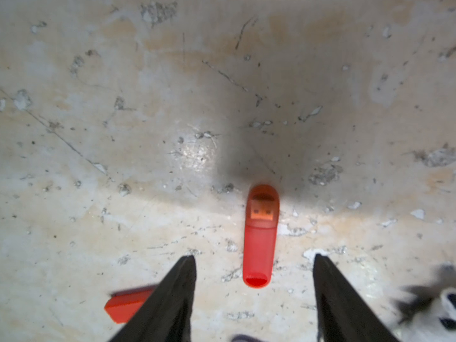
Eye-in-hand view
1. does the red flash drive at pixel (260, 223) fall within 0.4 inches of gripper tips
no
